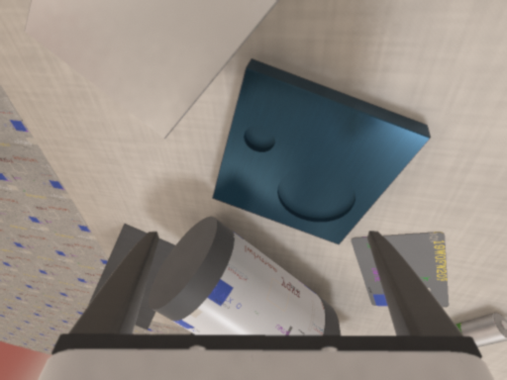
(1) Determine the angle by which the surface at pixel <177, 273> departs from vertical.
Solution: About 0°.
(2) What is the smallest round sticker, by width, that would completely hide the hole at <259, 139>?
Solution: About 1.6 cm.
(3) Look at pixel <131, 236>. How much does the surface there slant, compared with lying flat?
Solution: About 40°.
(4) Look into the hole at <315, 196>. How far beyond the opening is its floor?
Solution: About 0.3 cm.
